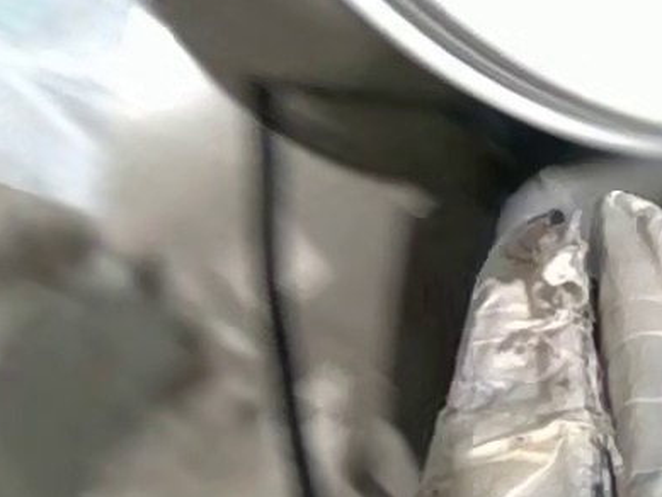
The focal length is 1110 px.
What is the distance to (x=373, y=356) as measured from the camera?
0.905 metres

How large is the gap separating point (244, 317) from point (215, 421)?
0.086 meters

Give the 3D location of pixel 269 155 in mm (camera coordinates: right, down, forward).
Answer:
(-44, -72, 884)

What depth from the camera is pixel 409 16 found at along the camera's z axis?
0.455 m

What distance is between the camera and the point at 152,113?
34.22 inches

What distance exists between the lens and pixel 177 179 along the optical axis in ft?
2.872

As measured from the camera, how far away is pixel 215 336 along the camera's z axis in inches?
34.96

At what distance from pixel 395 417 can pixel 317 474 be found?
79mm

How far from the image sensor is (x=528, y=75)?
451 mm

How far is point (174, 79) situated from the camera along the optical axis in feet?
2.860

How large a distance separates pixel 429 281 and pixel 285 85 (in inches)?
7.62

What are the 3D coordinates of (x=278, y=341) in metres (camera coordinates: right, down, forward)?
(-0.038, 0.075, 0.896)

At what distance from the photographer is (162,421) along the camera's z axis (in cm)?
89.2

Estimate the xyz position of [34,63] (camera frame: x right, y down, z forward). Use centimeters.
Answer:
(-21.0, -13.3, 84.5)

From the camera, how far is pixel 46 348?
32.65 inches
